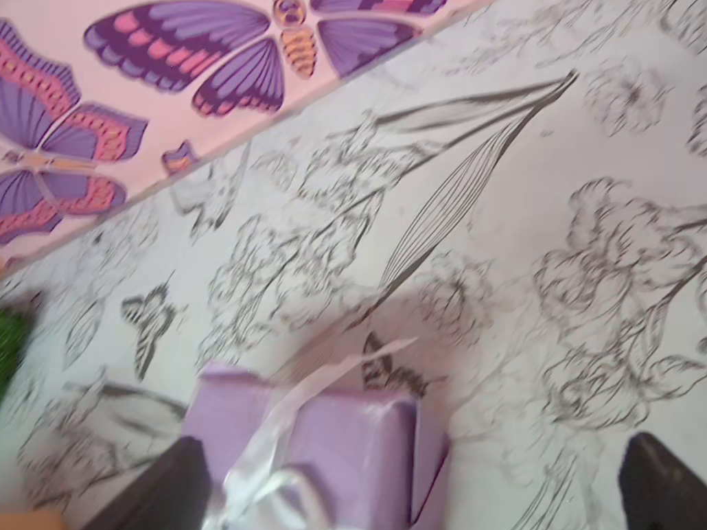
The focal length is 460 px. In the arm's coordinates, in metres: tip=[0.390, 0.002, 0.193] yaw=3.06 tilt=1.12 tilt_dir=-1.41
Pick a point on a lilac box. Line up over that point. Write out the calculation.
Lilac box: at (370, 450)
Going straight down, the gripper lands at: (575, 509)
Gap right in the picture ~ -0.071 m
Gap up in the picture ~ 0.018 m
Picture right, in the arm's axes = (cos(yaw), sin(yaw)) = (cos(3.06), sin(3.06)) = (-0.997, 0.082)
Picture up, in the arm's axes = (-sin(yaw), cos(yaw)) = (-0.082, -0.997)
Move = gap right * picture right + gap up * picture up = -0.071 * (-0.997, 0.082) + 0.018 * (-0.082, -0.997) = (0.069, -0.024) m
New position = tip + move = (0.390, 0.002) + (0.069, -0.024) = (0.459, -0.022) m
Length of the move = sqrt(0.069**2 + (-0.024)**2) = 0.073 m
Lined up before the move (within 0.02 m)? 0.073 >= 0.02, so no
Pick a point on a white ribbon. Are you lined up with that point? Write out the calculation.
White ribbon: at (269, 507)
Going straight down, the gripper lands at: (575, 509)
Gap right in the picture ~ -0.120 m
Gap up in the picture ~ -0.002 m
Picture right, in the arm's axes = (cos(yaw), sin(yaw)) = (cos(3.06), sin(3.06)) = (-0.997, 0.082)
Picture up, in the arm's axes = (-sin(yaw), cos(yaw)) = (-0.082, -0.997)
Move = gap right * picture right + gap up * picture up = -0.120 * (-0.997, 0.082) + (-0.002) * (-0.082, -0.997) = (0.120, -0.008) m
New position = tip + move = (0.390, 0.002) + (0.120, -0.008) = (0.510, -0.006) m
Length of the move = sqrt(0.120**2 + (-0.008)**2) = 0.120 m
Lined up (within 0.02 m)? 0.120 >= 0.02, so no
